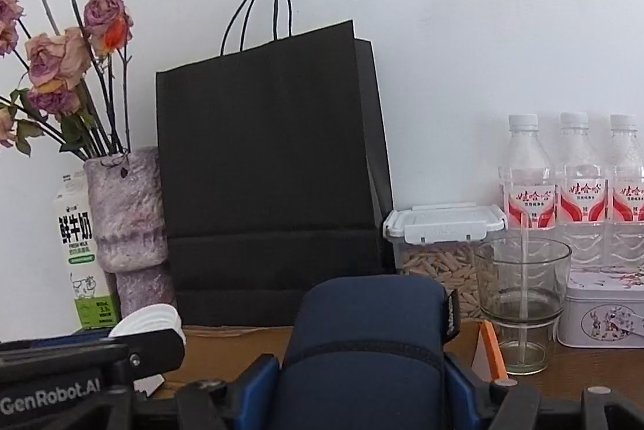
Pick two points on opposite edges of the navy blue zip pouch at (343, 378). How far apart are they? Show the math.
Actual size: about 4.8 cm
Edge pixels: (277, 380), (445, 377)
Size in the image = sqrt((445 - 277)^2 + (380 - 377)^2) = 168 px
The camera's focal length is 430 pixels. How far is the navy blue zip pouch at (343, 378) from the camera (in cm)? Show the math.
Depth = focal length * actual size / size in the image = 430 * 4.8 / 168 = 12.3 cm
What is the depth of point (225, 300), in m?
0.473
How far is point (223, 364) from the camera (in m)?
0.362
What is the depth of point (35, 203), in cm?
65.3
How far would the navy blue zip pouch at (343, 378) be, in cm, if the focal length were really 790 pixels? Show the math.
Depth = focal length * actual size / size in the image = 790 * 4.8 / 168 = 22.6 cm
